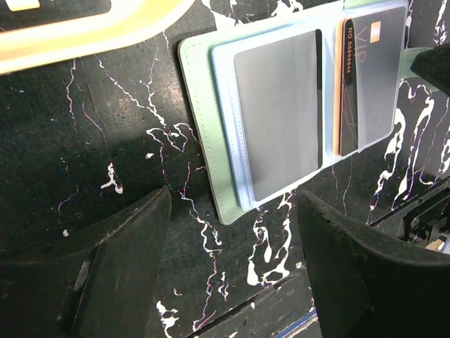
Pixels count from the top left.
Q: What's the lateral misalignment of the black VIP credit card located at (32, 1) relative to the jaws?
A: left: 6.3 cm
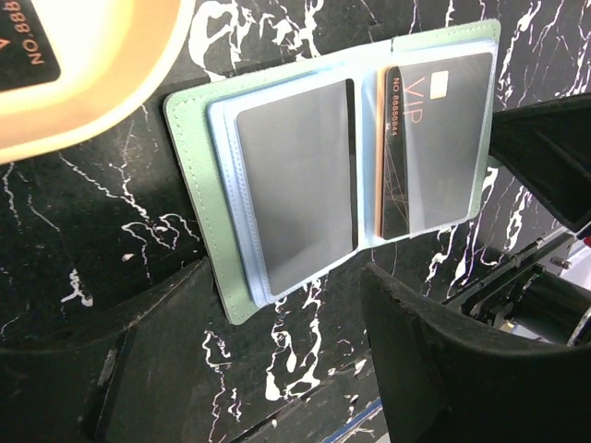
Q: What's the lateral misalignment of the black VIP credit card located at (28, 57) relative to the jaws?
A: left: 6.4 cm
